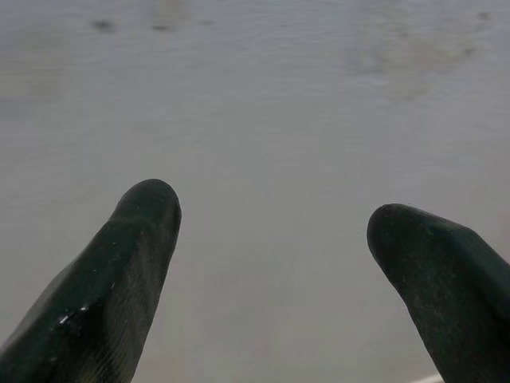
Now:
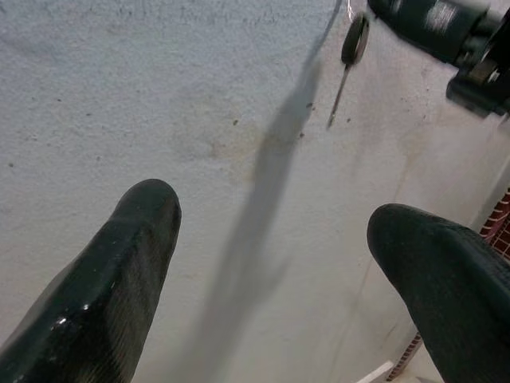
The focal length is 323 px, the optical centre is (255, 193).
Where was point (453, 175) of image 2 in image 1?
out of view
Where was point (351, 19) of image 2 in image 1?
out of view
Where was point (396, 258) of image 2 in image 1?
on the gripper
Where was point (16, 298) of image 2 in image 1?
[236, 205]
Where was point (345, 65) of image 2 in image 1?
out of view
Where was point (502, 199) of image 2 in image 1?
out of view
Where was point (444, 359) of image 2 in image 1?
on the gripper
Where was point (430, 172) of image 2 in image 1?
out of view
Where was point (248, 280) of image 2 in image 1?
hidden
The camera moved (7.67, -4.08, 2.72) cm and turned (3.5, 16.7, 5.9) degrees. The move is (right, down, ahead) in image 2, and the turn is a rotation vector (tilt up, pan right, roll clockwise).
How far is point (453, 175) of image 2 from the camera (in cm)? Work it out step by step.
Match in image 1: out of view, so can't triangulate
Depth ≈ 46.7 cm
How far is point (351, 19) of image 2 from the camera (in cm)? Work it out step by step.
Match in image 1: out of view, so can't triangulate
Depth ≈ 24.5 cm
